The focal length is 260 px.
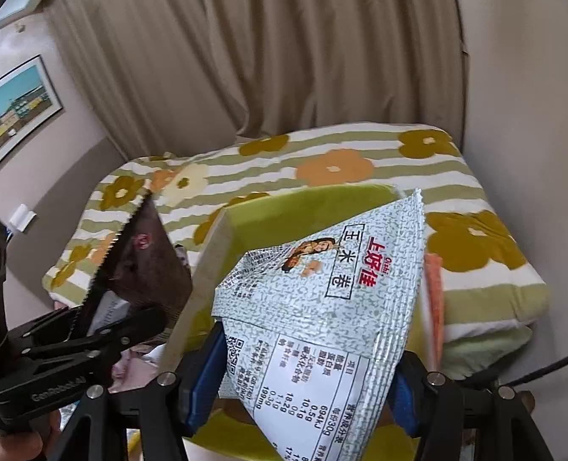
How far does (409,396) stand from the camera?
6.1cm

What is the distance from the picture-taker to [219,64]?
3.437 ft

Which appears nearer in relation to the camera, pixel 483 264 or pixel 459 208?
pixel 483 264

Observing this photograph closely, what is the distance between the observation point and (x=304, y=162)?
0.980 m

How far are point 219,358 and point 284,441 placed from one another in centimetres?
4.2

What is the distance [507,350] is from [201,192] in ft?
3.887

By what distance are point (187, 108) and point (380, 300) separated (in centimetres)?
162.0

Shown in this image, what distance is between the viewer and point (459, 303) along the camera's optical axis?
1.286 ft

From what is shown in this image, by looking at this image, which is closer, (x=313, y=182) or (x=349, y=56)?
(x=313, y=182)

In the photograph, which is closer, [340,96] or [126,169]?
[340,96]

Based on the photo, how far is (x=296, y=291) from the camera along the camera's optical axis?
10.0 centimetres

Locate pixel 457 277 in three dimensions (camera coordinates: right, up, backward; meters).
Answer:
(0.343, -0.084, -0.422)

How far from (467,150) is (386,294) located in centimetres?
134.4

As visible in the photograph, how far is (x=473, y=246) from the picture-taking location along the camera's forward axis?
0.457m

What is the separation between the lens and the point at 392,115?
46.53 inches

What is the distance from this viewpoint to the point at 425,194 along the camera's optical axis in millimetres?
671

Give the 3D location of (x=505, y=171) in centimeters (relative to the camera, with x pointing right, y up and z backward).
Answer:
(81.3, 25.3, -68.4)

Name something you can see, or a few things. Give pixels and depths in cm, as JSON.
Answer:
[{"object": "lime-green box", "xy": [298, 209], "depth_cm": 35.9}, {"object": "dark packet", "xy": [146, 260], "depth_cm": 13.9}, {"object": "pale speckled corn snack packet", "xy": [324, 302], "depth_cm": 9.0}]
